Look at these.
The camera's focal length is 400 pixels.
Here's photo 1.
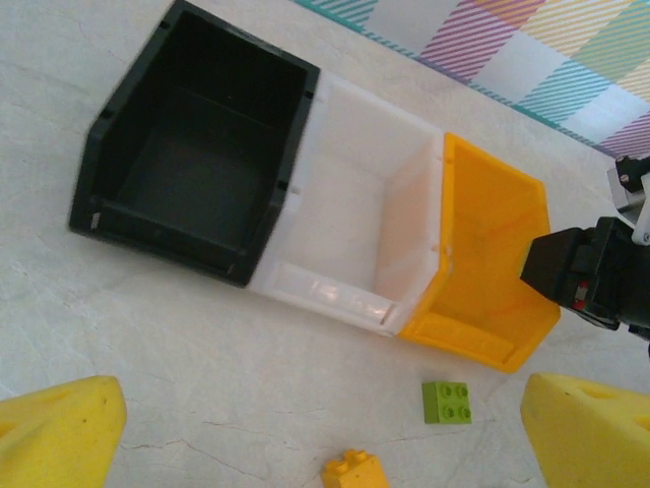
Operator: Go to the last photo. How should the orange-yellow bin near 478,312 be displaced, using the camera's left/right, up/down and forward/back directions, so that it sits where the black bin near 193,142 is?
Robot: Left by 0.257 metres / up by 0.150 metres / back by 0.050 metres
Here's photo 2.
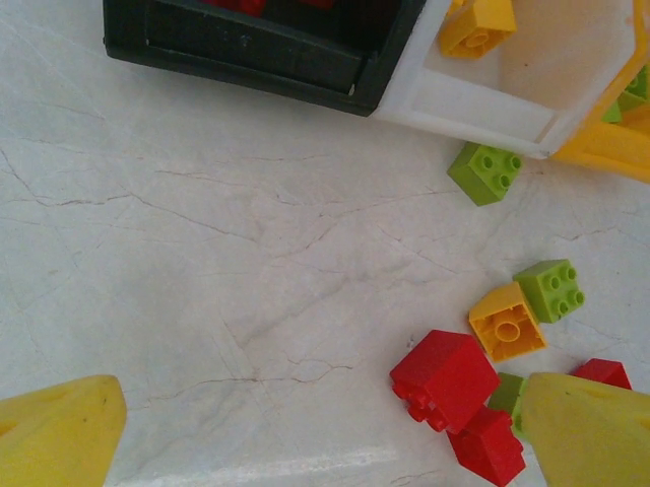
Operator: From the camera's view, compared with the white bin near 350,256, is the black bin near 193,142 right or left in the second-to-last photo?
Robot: Left
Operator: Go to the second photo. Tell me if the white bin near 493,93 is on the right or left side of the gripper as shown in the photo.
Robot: Right
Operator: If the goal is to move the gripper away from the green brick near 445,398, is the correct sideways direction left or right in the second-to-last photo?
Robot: Left
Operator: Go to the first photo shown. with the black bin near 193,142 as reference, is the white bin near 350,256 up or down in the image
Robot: Down
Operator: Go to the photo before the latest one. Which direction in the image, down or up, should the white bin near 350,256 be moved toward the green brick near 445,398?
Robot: Down
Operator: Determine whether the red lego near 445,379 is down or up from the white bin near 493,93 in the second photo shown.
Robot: Down
